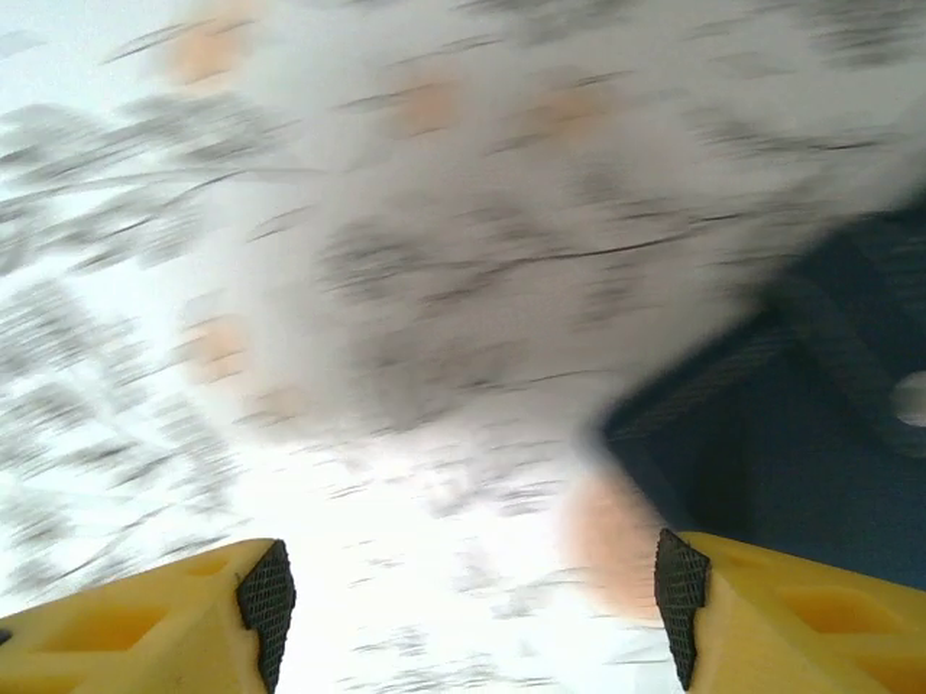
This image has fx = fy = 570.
Please estimate the fingertips' distance from the navy card holder seen at x=810, y=434. I need it in centimeters. Return JSON.
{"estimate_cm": 7.4}
